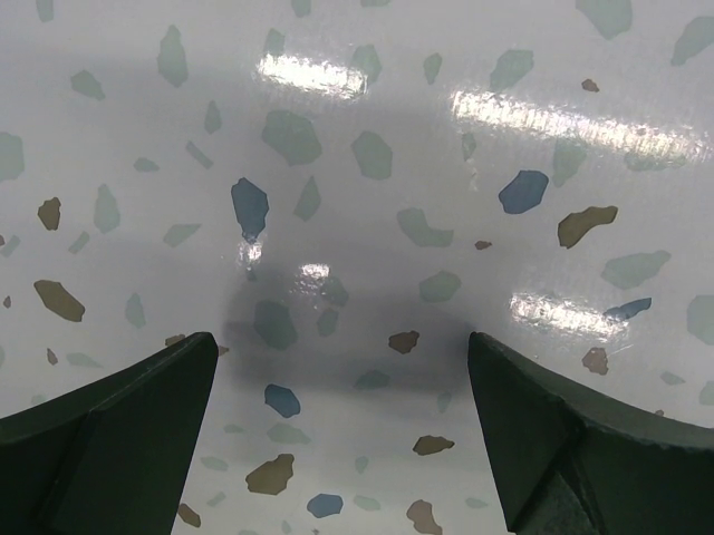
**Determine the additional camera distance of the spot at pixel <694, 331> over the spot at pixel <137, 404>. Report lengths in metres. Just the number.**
0.047

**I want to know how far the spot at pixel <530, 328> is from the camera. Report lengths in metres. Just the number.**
0.148

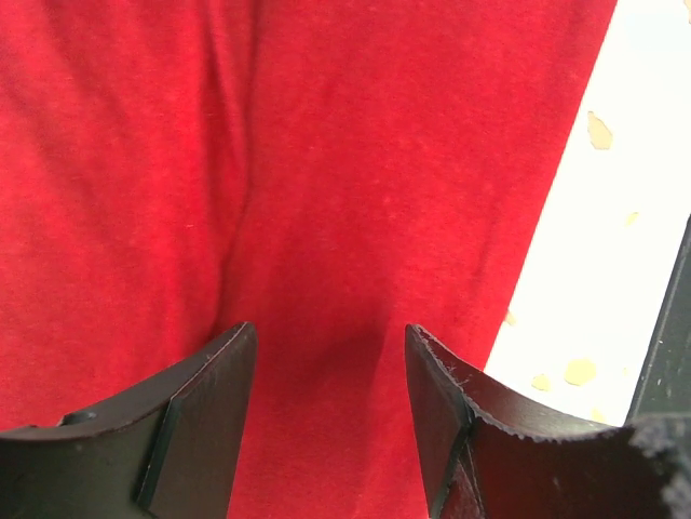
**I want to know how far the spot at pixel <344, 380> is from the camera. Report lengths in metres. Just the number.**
0.170

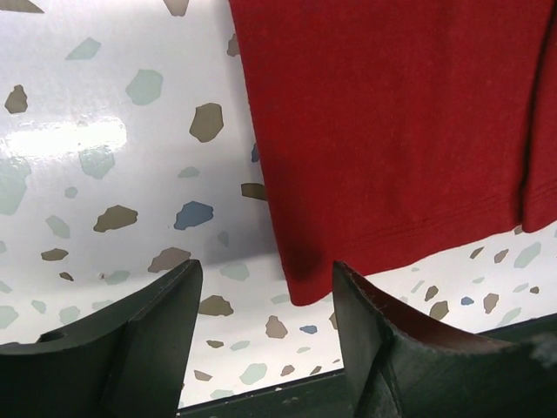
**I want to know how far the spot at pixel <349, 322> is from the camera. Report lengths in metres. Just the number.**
0.111

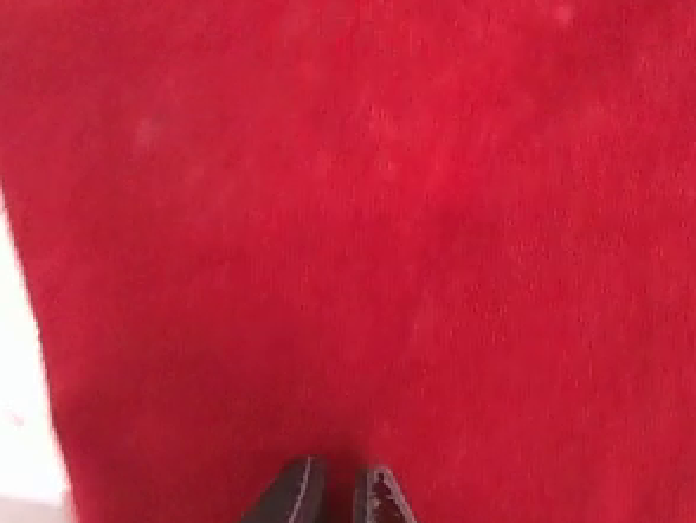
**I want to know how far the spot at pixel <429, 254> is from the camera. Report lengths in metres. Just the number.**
0.148

